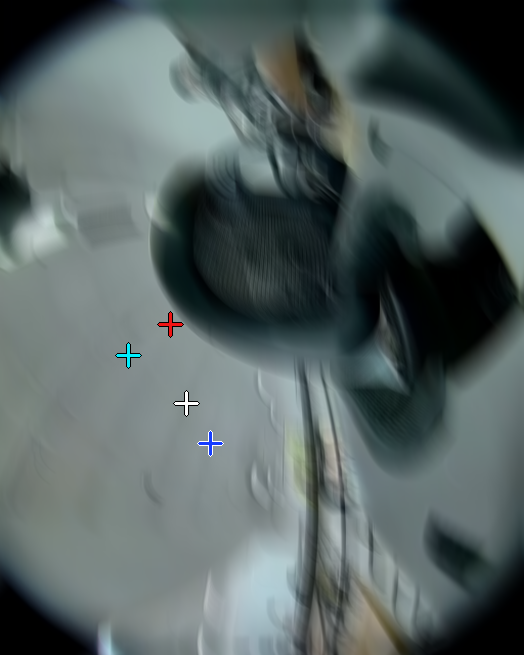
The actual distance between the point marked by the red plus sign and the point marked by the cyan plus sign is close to 1.42 m.
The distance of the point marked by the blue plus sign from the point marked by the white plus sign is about 1.86 m.
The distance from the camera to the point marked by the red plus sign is 3.68 m.
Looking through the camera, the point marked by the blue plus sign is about 4.28 m away.
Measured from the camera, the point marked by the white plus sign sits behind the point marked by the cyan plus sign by 1.36 m.
